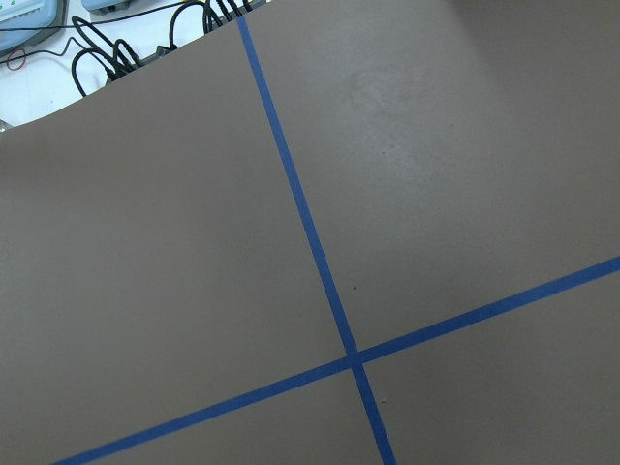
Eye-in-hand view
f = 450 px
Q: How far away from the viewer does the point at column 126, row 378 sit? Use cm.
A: 43.3
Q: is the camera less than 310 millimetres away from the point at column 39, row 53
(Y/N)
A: N.
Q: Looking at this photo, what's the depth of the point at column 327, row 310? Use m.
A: 0.397
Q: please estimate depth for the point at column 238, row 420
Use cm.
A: 39.3
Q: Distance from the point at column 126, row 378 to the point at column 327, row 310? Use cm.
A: 21.0
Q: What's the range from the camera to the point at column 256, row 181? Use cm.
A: 45.3
